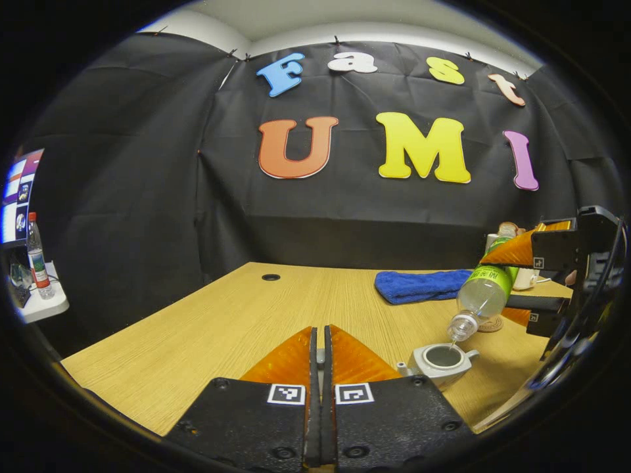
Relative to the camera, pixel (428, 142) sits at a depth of 59.4 cm.
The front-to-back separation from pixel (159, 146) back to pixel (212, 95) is 14.8 cm.
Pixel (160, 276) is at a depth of 60.3 cm.
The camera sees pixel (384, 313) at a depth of 36.9 cm.
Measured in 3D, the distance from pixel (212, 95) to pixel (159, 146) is 42.1 cm.
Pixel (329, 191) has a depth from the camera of 68.3 cm.
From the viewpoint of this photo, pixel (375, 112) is 63.4 cm away.
